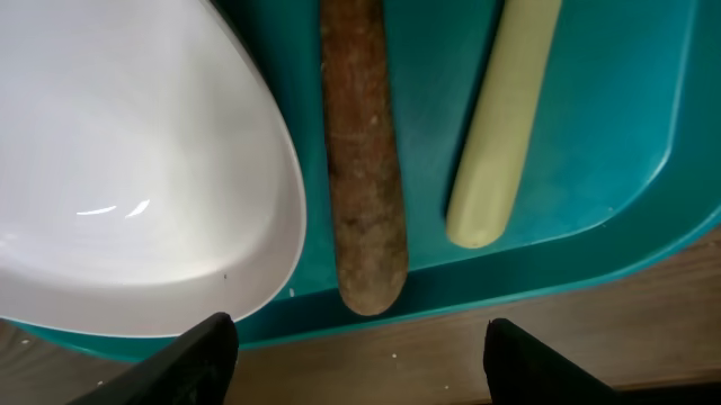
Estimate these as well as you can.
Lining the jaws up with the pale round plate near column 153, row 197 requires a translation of 7.5 centimetres left and 1.5 centimetres up.
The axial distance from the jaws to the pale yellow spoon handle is 3.4 centimetres.
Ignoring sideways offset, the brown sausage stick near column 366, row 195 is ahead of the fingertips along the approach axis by 2.4 centimetres.
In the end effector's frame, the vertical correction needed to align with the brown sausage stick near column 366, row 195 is 2.9 centimetres up.
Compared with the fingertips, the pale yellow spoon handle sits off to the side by 4.1 centimetres right.
